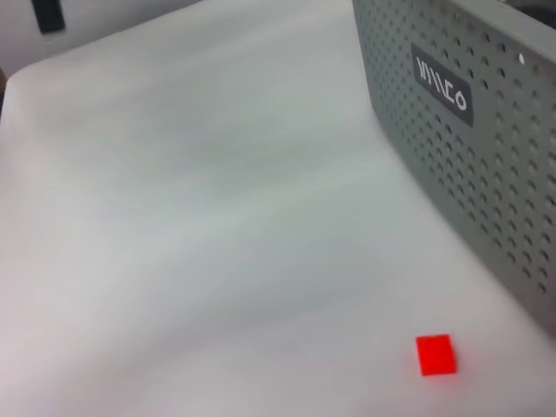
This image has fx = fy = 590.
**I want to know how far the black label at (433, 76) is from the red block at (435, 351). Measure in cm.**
Straight line: 13 centimetres.

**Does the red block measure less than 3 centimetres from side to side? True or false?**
true

